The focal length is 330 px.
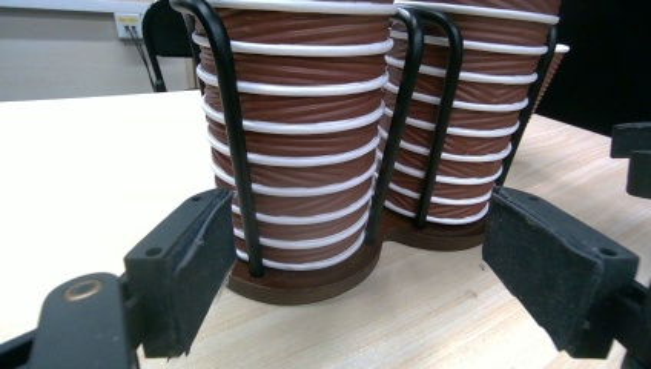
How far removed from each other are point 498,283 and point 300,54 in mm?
162

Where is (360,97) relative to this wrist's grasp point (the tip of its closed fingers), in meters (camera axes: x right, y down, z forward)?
(0.004, -0.043, 0.021)

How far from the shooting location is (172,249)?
0.225ft

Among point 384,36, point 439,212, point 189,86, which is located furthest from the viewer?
point 189,86

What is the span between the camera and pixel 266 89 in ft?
0.396

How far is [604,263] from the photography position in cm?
6.2

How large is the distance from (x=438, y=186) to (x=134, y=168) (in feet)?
0.777

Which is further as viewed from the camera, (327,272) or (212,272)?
(327,272)

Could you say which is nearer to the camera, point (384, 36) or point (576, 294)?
point (576, 294)

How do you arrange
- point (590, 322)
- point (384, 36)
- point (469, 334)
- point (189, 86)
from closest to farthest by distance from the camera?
1. point (590, 322)
2. point (384, 36)
3. point (469, 334)
4. point (189, 86)

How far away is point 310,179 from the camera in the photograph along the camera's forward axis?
14.2 cm

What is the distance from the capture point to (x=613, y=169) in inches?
13.23

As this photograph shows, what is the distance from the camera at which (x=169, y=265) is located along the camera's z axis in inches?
2.58

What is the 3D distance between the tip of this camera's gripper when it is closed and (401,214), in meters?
0.109

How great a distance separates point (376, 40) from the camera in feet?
0.424

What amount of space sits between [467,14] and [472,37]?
1.1 centimetres

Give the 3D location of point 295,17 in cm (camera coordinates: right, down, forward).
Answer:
(-1.0, -5.6, 11.1)

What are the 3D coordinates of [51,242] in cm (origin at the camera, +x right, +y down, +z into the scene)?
(-15.8, 3.3, 19.0)

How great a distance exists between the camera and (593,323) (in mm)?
66

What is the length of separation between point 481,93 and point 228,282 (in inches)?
6.30

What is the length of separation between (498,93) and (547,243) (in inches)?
4.71

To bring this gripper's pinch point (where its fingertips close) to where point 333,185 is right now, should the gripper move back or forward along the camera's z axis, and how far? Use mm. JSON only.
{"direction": "forward", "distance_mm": 33}

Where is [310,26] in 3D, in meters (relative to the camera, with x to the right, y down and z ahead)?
(-0.005, -0.054, 0.113)

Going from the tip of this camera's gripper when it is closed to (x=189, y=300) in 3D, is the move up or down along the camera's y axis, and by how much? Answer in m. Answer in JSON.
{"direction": "down", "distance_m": 0.018}

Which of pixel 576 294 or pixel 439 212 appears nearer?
pixel 576 294

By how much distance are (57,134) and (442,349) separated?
37.5 centimetres

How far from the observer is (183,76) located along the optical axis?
4.630 ft
